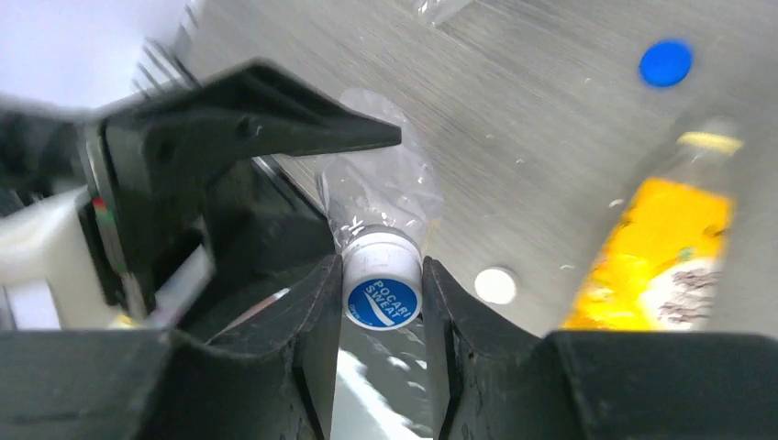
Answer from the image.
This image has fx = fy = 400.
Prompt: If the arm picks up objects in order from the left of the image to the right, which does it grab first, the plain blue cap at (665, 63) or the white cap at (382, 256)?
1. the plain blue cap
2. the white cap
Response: 2

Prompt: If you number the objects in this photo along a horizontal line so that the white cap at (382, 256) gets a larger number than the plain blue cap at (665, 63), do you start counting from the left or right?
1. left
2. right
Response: 2

